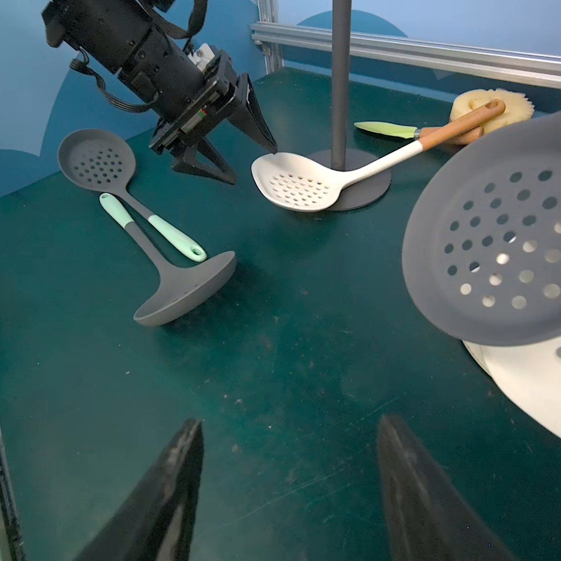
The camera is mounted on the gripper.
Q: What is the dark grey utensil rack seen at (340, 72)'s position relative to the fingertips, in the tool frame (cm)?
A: 5.7 centimetres right, 9.4 centimetres up and 33.2 centimetres forward
